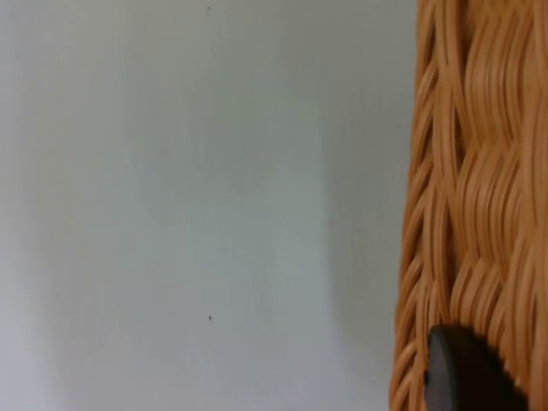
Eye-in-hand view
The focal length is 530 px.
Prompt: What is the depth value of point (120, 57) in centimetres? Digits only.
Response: 21.4

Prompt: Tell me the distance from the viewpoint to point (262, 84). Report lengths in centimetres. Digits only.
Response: 24.2

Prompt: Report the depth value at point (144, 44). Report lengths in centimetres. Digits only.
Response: 21.8

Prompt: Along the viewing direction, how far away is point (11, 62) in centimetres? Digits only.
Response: 19.8

